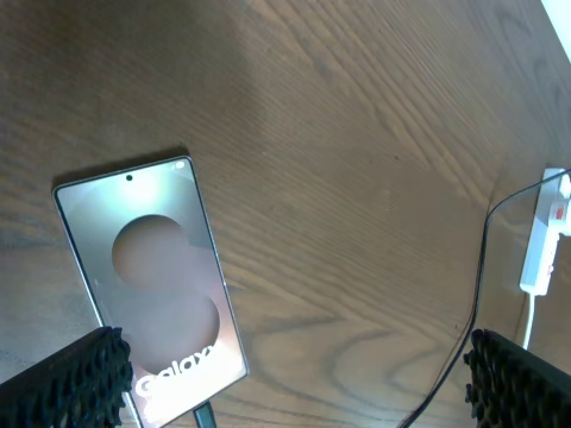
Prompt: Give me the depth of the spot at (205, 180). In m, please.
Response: ~0.260 m

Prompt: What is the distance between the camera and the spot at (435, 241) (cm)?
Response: ~43.4 cm

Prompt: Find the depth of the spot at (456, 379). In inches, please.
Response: ~19.2 in

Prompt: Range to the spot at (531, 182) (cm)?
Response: ~58.6 cm

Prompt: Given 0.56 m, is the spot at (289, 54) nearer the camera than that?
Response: yes

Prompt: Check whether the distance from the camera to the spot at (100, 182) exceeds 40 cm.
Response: no

